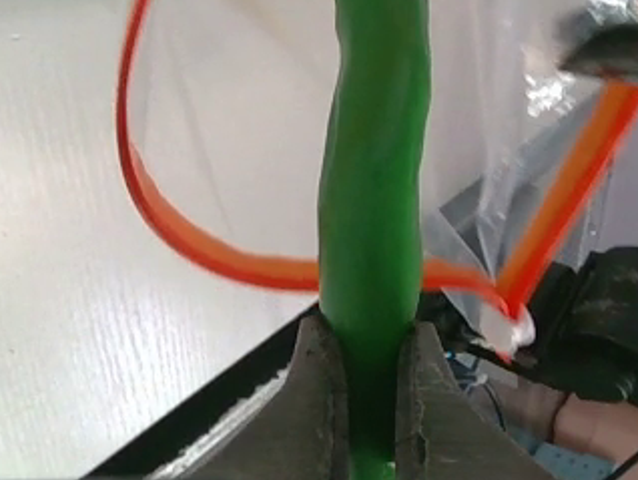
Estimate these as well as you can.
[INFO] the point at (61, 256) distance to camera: 9.7 inches
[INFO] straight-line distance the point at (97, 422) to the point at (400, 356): 7.3 inches
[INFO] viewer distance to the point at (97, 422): 11.1 inches
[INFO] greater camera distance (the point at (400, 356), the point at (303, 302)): the point at (303, 302)
